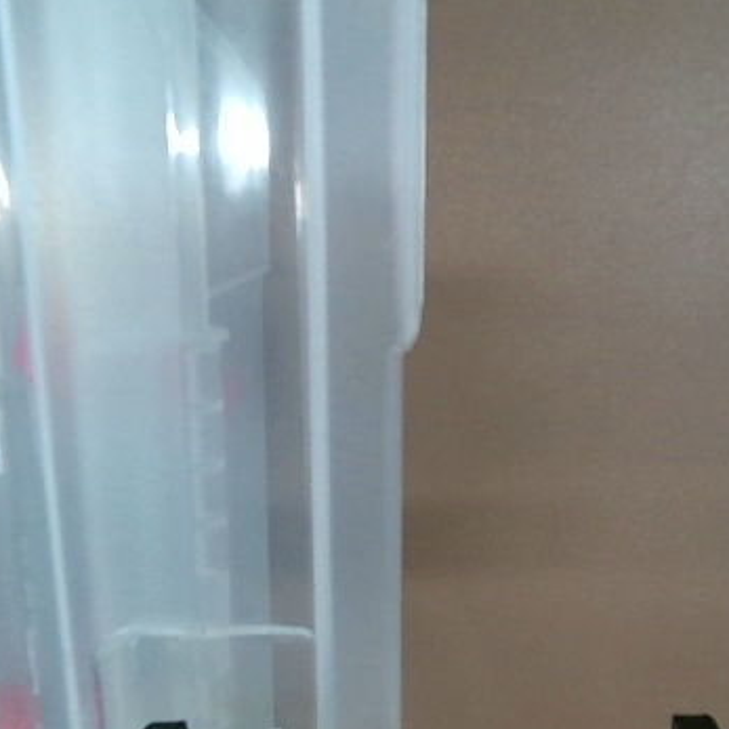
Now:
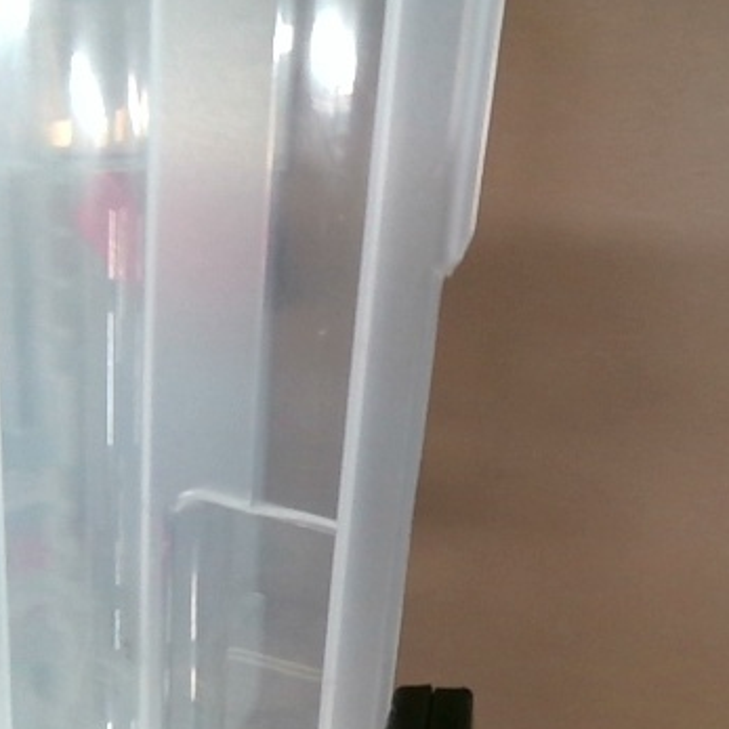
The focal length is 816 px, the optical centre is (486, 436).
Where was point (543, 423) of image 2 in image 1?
[570, 505]
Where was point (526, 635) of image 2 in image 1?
[570, 719]
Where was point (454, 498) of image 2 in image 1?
[484, 595]
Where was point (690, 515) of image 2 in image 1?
[723, 572]
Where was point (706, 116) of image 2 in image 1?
[707, 191]
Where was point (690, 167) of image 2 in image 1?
[695, 240]
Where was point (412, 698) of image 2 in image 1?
on the gripper
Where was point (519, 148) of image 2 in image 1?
[524, 234]
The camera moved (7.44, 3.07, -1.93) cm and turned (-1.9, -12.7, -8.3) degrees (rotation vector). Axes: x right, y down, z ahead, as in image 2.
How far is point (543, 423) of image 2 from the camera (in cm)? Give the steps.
In image 1: (570, 505)
Lens distortion: small
With the camera's turn undone = (570, 505) rotated by (1.9, 12.7, 8.3) degrees = (749, 506)
Parallax in x = 749 − 543 = 206 px
Pixels from centre = 749 − 486 = 263 px
Depth = (focal length × move right − pixels from centre × move ahead) ÷ parallax = (816 × 7.44 − 263 × (-1.93)) ÷ 206 = (6071.04 − (-507.59)) ÷ 206 = 6578.63 ÷ 206 = 31.9 cm
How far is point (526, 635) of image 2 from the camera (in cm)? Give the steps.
In image 1: (570, 719)
Lens distortion: small
With the camera's turn undone = (570, 719) rotated by (1.9, 12.7, 8.3) degrees = (715, 723)
Parallax in x = 715 − 526 = 189 px
Pixels from centre = 715 − 486 = 229 px
Depth = (focal length × move right − pixels from centre × move ahead) ÷ parallax = (816 × 7.44 − 229 × (-1.93)) ÷ 189 = (6071.04 − (-441.97)) ÷ 189 = 6513.01 ÷ 189 = 34.5 cm
